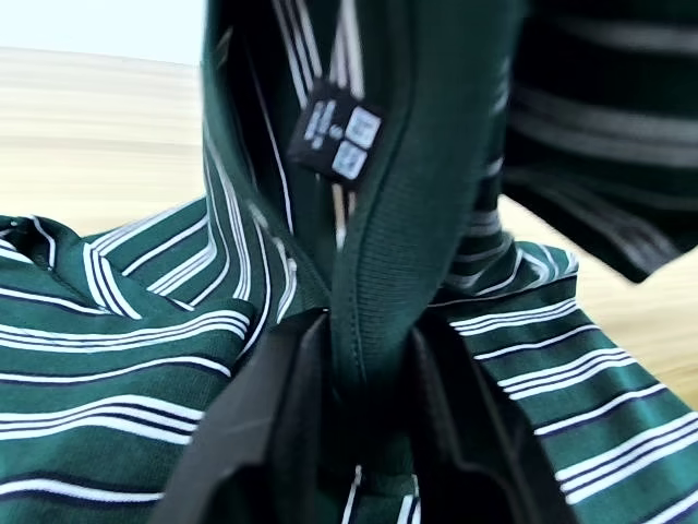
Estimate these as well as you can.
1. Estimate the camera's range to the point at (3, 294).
13.8 cm, roughly.
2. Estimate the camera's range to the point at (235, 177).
11.3 cm, roughly.
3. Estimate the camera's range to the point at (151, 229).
17.3 cm, roughly.
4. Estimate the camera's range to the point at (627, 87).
7.0 cm, roughly.
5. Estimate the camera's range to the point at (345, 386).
7.6 cm, roughly.
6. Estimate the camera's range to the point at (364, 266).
6.7 cm, roughly.
